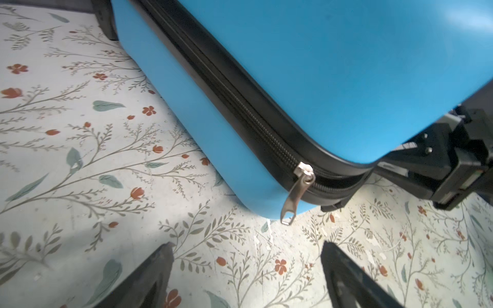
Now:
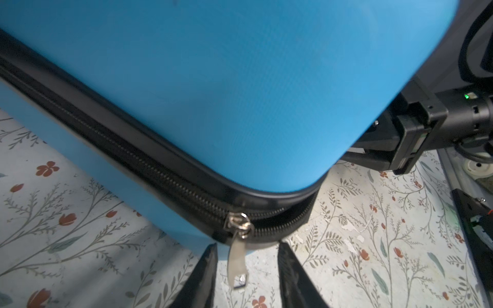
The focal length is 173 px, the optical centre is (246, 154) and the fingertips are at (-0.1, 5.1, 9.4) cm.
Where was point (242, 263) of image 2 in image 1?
[293, 208]
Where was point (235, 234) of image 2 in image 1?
[300, 179]
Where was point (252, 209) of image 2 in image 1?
[317, 166]
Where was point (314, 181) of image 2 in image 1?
[368, 162]
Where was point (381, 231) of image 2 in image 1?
[406, 258]
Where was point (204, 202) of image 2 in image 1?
[283, 148]
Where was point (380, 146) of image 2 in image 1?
[427, 171]
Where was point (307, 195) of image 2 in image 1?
[359, 171]
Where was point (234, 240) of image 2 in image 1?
[297, 184]
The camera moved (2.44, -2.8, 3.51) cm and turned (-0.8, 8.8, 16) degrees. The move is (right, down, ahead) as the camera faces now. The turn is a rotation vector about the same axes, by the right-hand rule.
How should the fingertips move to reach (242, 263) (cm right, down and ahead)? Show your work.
In image 1: (293, 208)
Lens distortion: small
Corrected for the turn = (293, 208) rotated by (0.8, -8.8, -16) degrees = (278, 193)
Disparity in y = 193 - 263 = -70 px
Pixels from centre = 193 - 154 = 39 px
Depth = (focal length × move down - pixels from centre × move ahead) / disparity = (173 × (-2.8) - 39 × 3.51) / (-70) = (-484.4 - 136.89) / (-70) = -621.29 / (-70) = 8.9 cm
Right of the camera ≈ -0.2 cm
Down from the camera ≈ 5.3 cm
Offset = (right, down, depth) - fingertips = (-0.2, 5.3, 8.9) - (-0.1, 5.1, 9.4) = (-0.1, 0.2, -0.5) cm
Is that point where the fingertips would close? yes
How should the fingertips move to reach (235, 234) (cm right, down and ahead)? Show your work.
In image 1: (300, 179)
Lens distortion: small
Corrected for the turn = (300, 179) rotated by (0.8, -8.8, -16) degrees = (276, 164)
Disparity in y = 164 - 234 = -70 px
Pixels from centre = 164 - 154 = 10 px
Depth = (focal length × move down - pixels from centre × move ahead) / disparity = (173 × (-2.8) - 10 × 3.51) / (-70) = (-484.4 - 35.1) / (-70) = -519.5 / (-70) = 7.4 cm
Right of the camera ≈ -0.5 cm
Down from the camera ≈ 3.2 cm
Offset = (right, down, depth) - fingertips = (-0.5, 3.2, 7.4) - (-0.1, 5.1, 9.4) = (-0.4, -1.9, -2.0) cm
Is that point where the fingertips would close? no
